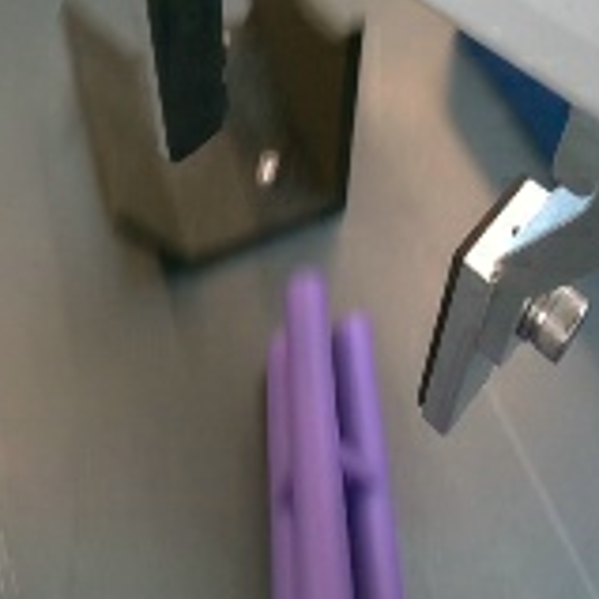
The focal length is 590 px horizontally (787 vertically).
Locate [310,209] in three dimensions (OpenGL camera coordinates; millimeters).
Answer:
(5, 31, -274)

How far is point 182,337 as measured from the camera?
0.813ft

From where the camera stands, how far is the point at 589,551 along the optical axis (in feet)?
0.689

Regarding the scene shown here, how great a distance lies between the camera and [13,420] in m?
0.227

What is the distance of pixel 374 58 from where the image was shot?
33.9 centimetres

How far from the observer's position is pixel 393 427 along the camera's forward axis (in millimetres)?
231

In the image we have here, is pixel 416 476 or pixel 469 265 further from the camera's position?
pixel 416 476

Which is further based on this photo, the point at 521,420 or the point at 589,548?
the point at 521,420

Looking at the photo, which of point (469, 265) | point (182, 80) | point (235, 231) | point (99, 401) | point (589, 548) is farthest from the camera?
point (235, 231)

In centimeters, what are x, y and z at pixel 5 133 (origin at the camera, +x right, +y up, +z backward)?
(-15.3, 6.4, -30.4)

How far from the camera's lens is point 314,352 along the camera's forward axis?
0.197 meters

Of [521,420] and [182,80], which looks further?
[521,420]

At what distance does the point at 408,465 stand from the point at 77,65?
0.646 feet

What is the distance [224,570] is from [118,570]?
37mm

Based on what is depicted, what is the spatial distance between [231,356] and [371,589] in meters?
0.098

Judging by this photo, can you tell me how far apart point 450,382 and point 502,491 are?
0.364 ft

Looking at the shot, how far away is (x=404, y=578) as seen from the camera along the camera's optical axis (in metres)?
0.203

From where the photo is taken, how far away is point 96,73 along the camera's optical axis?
0.278m

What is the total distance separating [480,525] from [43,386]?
0.577 feet

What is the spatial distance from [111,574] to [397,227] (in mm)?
169

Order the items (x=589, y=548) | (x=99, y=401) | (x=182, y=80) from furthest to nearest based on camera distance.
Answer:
1. (x=99, y=401)
2. (x=589, y=548)
3. (x=182, y=80)

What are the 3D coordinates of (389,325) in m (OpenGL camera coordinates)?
(0.039, -0.009, -0.254)

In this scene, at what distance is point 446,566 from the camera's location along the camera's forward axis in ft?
0.675
